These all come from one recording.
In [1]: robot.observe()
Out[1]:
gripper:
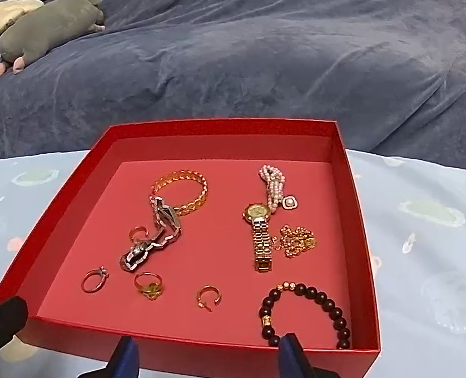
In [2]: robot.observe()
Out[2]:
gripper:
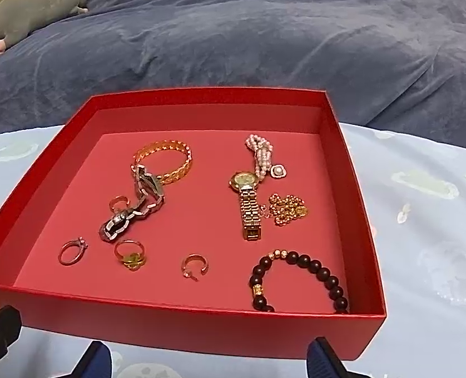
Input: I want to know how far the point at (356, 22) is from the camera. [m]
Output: 0.759
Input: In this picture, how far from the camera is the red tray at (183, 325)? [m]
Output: 0.153
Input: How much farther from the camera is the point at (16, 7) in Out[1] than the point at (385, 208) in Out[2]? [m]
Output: 0.713
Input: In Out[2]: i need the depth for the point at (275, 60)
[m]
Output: 0.740
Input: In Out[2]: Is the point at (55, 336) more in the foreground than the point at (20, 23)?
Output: Yes.
